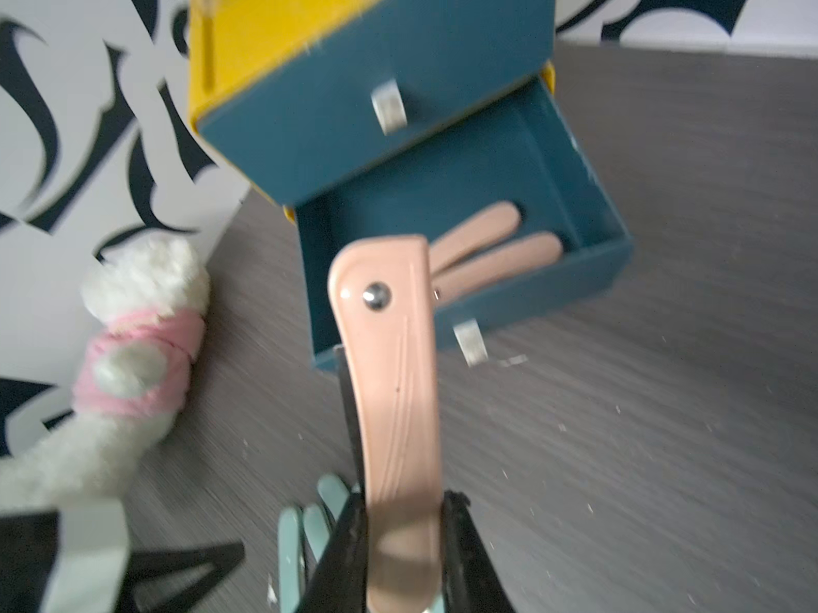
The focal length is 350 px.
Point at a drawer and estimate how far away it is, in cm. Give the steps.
Position in the image: (281, 106)
Endpoints: (190, 102), (488, 102)
Size in the image = 488 - 190 = 298 px
Real size: about 15.6 cm
Distance from the camera = focal length * real size / size in the image = 350 * 15.6 / 298 = 18.3 cm
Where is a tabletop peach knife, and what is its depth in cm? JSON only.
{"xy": [380, 269], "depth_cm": 7.3}
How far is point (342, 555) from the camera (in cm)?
6.6
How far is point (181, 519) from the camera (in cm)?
37.1
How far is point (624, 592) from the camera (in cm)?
23.2
